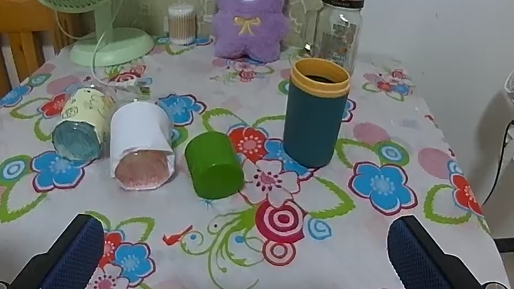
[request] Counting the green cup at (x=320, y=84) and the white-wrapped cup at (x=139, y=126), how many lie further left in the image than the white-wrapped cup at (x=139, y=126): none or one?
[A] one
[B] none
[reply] [B] none
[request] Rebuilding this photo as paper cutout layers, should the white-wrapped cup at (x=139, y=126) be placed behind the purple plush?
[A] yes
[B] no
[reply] [B] no
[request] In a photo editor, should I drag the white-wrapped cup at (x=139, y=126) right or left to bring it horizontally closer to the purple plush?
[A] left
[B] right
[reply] [B] right
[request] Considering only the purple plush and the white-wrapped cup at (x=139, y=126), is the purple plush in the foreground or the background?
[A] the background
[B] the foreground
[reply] [A] the background
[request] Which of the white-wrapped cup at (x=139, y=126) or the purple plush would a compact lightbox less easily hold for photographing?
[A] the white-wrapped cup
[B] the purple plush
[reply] [B] the purple plush
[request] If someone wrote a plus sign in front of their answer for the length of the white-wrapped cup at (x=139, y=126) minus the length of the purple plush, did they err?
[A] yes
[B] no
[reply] [A] yes
